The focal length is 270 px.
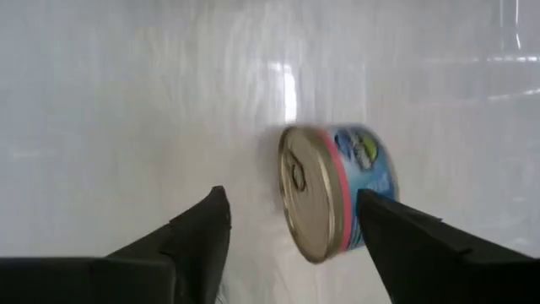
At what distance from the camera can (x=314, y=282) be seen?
0.24 metres

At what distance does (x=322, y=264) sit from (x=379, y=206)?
6.71 inches

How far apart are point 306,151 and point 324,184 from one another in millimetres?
25

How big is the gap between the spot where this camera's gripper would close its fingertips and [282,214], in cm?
12.2

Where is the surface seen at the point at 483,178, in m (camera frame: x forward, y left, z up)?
(0.261, -0.204, -0.024)

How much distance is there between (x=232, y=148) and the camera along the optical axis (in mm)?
212

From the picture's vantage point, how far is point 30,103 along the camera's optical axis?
0.597 ft

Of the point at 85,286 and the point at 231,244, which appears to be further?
the point at 231,244

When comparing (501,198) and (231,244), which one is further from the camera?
(501,198)

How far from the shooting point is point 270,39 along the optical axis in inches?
8.16

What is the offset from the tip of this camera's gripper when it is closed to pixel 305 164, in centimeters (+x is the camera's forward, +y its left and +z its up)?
(6.0, -0.9, 1.2)

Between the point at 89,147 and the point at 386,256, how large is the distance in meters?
0.20

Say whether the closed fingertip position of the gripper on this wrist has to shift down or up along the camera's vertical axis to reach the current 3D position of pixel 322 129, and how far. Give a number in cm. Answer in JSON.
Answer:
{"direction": "up", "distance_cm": 3.3}

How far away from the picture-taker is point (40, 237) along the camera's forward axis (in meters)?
0.19

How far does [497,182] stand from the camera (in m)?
0.27

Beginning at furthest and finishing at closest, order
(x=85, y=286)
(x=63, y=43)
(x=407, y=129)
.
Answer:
(x=407, y=129), (x=63, y=43), (x=85, y=286)

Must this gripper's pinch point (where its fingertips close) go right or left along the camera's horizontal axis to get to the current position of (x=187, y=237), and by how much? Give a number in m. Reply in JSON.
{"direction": "left", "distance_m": 0.031}

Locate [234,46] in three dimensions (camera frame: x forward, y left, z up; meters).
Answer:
(0.203, 0.030, 0.080)

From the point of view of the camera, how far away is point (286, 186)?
19.9 cm

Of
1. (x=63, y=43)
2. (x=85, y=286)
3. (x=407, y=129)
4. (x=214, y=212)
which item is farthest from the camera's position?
(x=407, y=129)

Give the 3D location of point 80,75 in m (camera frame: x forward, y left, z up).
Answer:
(0.185, 0.134, 0.054)

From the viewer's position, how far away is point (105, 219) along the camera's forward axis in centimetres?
20.0

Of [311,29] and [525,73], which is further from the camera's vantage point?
[525,73]

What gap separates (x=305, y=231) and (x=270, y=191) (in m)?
0.05

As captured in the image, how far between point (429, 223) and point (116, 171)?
0.659ft

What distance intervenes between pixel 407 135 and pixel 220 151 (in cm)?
16.4

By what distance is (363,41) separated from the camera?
0.727 ft
